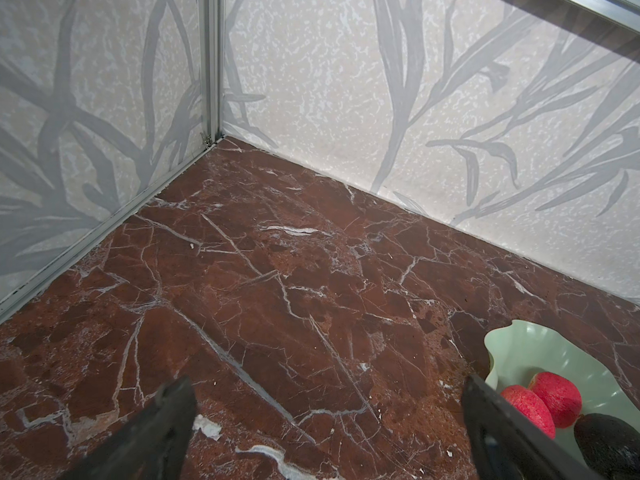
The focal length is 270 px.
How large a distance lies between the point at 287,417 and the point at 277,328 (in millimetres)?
93

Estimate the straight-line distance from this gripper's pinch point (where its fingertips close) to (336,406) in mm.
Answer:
242

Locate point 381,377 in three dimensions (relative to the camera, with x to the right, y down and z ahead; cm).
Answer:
(7.8, 16.1, 33.6)

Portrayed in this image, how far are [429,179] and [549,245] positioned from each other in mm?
321

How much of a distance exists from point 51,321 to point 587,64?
785 millimetres

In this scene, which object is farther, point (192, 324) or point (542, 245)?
point (542, 245)

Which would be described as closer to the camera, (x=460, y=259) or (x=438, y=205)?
(x=460, y=259)

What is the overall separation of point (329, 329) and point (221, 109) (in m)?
0.50

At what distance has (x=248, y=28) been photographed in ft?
1.62

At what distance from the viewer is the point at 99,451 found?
0.213 feet

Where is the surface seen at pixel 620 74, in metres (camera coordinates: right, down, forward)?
(0.472, -0.243, 0.408)

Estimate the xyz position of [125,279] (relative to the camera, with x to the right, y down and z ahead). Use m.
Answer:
(-0.234, 0.045, 0.332)

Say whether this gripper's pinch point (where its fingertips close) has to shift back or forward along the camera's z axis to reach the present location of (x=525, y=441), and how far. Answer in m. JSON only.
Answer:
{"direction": "back", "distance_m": 0.031}

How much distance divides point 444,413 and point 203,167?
0.52 metres

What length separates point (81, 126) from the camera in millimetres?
349

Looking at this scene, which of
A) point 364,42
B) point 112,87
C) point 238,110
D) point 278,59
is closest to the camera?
point 112,87

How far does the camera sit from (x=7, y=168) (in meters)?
0.29

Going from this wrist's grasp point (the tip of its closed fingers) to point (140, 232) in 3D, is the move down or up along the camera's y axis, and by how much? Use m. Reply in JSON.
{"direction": "up", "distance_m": 0.061}

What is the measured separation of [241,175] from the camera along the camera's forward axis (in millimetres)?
516

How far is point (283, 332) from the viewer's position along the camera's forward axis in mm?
340

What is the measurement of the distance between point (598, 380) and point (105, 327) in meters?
0.61

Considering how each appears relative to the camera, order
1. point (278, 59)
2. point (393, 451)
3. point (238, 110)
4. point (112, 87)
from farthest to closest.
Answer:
point (238, 110)
point (278, 59)
point (112, 87)
point (393, 451)

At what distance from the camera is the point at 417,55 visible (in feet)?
1.50

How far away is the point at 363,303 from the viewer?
0.40 m

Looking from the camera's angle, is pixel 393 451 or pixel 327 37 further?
pixel 327 37

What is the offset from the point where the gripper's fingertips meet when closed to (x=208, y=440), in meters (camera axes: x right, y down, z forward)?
(-0.106, 0.124, 0.161)

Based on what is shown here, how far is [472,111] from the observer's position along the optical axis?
489 millimetres
